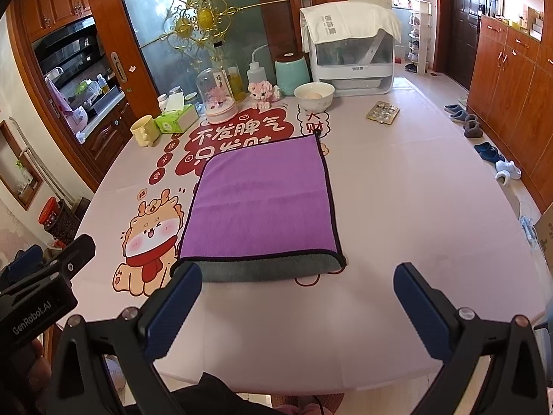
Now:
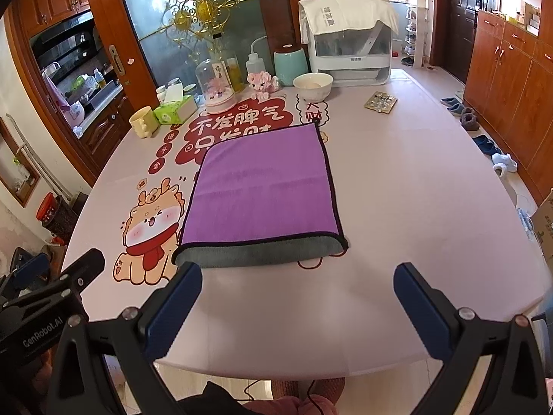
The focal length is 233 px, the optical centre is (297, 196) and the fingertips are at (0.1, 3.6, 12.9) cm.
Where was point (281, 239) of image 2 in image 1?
[278, 256]
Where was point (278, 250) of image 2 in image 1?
[275, 266]
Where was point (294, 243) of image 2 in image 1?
[291, 260]
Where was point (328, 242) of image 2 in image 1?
[326, 260]
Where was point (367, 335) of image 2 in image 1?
[365, 352]
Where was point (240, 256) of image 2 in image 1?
[237, 272]
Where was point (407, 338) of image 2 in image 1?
[407, 354]
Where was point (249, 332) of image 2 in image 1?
[246, 347]
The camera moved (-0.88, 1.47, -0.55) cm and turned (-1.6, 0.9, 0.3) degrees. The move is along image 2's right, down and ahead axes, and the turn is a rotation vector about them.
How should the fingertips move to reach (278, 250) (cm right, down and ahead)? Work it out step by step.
Match in image 1: (275, 266)
Lens distortion: small
Corrected for the turn = (275, 266) rotated by (1.6, -0.9, -0.3) degrees = (272, 259)
Parallax in y = 259 − 250 = 9 px, too small to triangulate
Depth ≈ 35.4 cm
Right of the camera ≈ -3.1 cm
Down from the camera ≈ 8.4 cm
From the fingertips = (right, down, depth) − fingertips = (-3.1, 8.4, 35.4) − (0.1, 3.6, 12.9) = (-3.2, 4.8, 22.5) cm
Between the fingers? no
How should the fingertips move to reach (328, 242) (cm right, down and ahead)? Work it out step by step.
Match in image 1: (326, 260)
Lens distortion: too large to triangulate
Depth ≈ 34.5 cm
Right of the camera ≈ 4.7 cm
Down from the camera ≈ 7.0 cm
From the fingertips = (right, down, depth) − fingertips = (4.7, 7.0, 34.5) − (0.1, 3.6, 12.9) = (4.6, 3.4, 21.6) cm
Between the fingers? no
